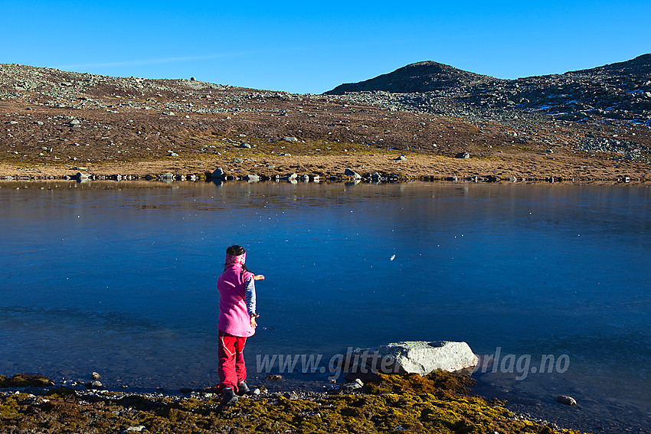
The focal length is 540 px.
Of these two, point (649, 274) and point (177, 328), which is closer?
point (177, 328)

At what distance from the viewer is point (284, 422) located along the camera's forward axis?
19.6 feet

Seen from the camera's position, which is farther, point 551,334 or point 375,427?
point 551,334

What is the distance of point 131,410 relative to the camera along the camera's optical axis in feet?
20.5

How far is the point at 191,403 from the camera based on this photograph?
655 cm

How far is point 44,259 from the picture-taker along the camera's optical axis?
50.3ft

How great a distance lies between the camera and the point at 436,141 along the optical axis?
79.6m

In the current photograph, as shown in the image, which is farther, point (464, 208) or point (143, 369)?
point (464, 208)

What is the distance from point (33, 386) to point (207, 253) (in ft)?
31.7

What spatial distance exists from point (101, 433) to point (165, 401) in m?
1.02

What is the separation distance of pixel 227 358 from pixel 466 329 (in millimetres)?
4953

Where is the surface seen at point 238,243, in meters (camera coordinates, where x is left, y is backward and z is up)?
(3.00, -18.72, -0.90)

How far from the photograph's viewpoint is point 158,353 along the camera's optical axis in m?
8.52

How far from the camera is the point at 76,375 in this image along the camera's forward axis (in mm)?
7590

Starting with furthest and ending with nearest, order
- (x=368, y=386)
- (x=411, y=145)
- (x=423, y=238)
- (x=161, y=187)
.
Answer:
(x=411, y=145) → (x=161, y=187) → (x=423, y=238) → (x=368, y=386)

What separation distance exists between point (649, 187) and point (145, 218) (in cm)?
4232

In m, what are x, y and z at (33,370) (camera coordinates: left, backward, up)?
(4.18, -7.74, -2.19)

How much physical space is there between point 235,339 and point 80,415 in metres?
2.02

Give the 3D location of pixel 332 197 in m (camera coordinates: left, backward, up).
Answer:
(-0.48, -35.41, 1.30)

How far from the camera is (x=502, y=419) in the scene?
250 inches

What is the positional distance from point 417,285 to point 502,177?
4606cm

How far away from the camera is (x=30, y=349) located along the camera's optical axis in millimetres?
8586

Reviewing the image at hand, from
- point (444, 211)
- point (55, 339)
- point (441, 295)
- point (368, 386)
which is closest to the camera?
point (368, 386)
